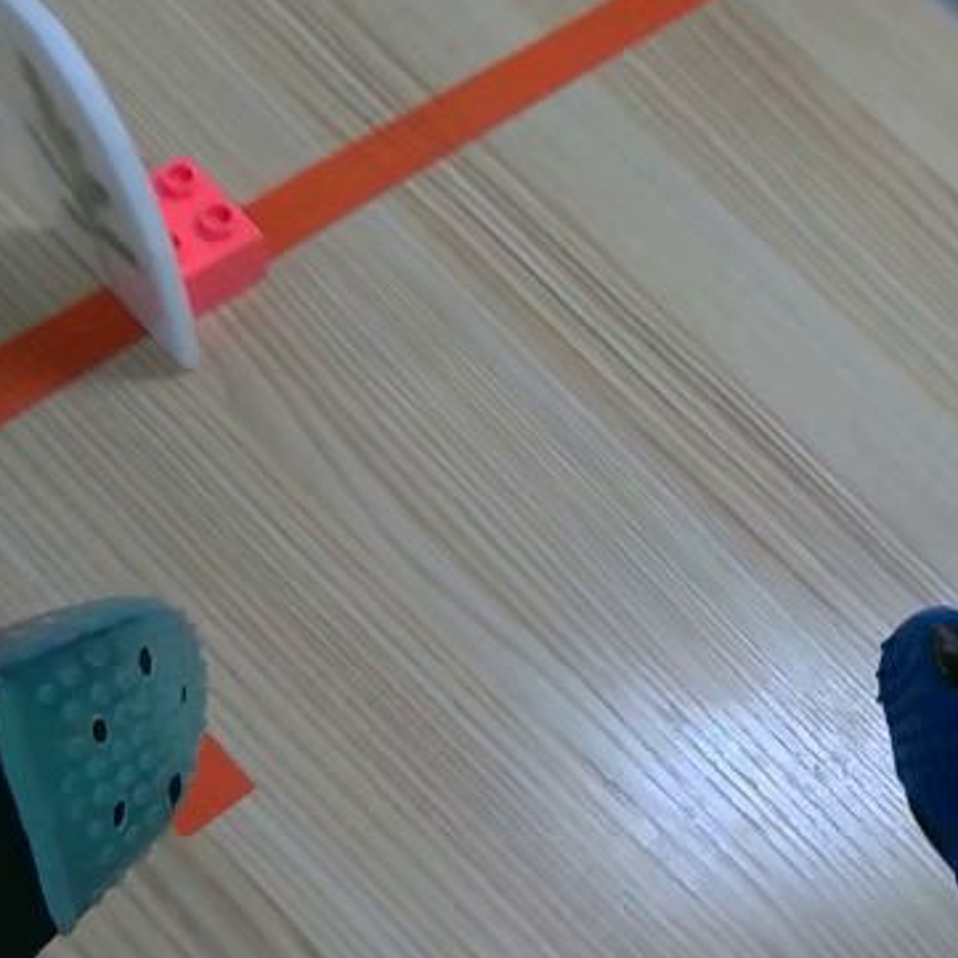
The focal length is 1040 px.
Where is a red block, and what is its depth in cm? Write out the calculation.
Position in the image: (218, 245)
Edges: (193, 163), (234, 295)
Span in pixels = √((234 - 193)² + (295 - 163)²) = 138 px
Actual span ≈ 3.5 cm
Depth = focal length × actual span / span in pixels = 1040 × 3.5 / 138 = 26.4 cm
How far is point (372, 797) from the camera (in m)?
0.26
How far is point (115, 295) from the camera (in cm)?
28.3
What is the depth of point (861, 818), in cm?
28.8
